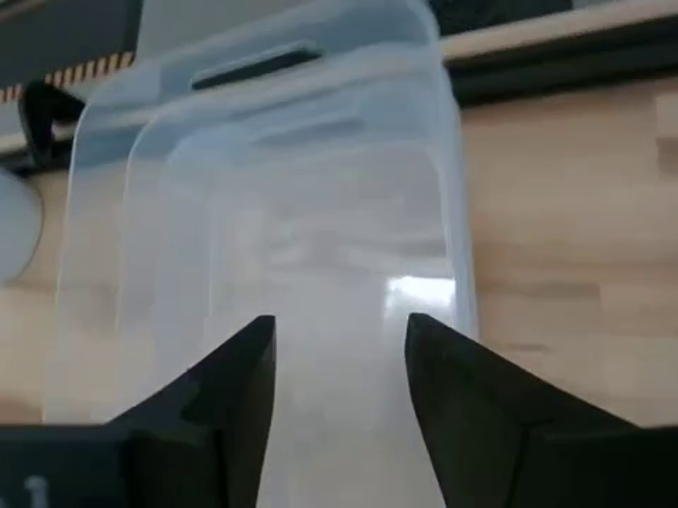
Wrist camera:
> So which is further, the spot at (9, 43) or the spot at (36, 476)?
The spot at (9, 43).
> Pick the farther one: the spot at (249, 404) or the spot at (358, 371).
The spot at (358, 371).
> i need the depth for the spot at (486, 278)
Give it in inches.
9.2 inches.
> How much distance separates the camera from the spot at (476, 321), in inches?
9.1 inches.
